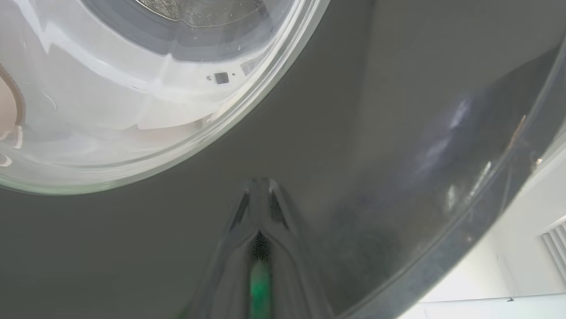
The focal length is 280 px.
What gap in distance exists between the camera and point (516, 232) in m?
2.22

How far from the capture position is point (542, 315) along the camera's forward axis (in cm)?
129.1

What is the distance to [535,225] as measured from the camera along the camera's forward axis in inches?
82.37

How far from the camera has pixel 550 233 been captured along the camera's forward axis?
200.7 centimetres
